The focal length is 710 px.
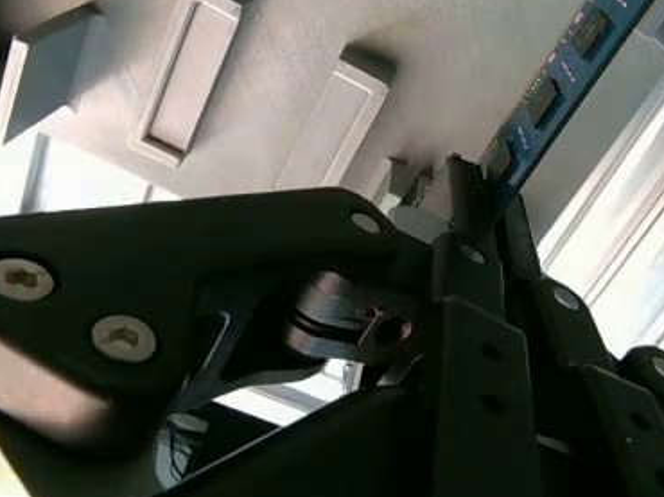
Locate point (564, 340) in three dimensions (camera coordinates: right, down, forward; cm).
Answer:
(3.8, 1.5, 11.3)

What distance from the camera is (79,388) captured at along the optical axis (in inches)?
2.90

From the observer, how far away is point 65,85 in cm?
23.0

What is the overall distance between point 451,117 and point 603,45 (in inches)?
3.55

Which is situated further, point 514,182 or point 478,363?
point 514,182

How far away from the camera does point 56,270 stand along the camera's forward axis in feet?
0.278

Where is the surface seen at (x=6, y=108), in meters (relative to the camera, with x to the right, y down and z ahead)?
(-0.086, -0.037, 0.202)

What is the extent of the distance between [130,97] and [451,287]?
0.160 meters

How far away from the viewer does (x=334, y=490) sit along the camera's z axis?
7.3cm

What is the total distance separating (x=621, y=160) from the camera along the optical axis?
0.753ft

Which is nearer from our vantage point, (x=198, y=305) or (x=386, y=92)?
(x=198, y=305)

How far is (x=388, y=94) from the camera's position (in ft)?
0.737

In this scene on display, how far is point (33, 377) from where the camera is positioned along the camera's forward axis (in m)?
0.075

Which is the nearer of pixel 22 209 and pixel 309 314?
pixel 309 314

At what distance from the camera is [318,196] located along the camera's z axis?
0.400ft

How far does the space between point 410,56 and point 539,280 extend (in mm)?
108

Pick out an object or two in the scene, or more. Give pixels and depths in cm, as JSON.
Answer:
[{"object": "ram", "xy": [587, 33], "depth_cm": 14.2}]

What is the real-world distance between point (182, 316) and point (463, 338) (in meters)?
0.036
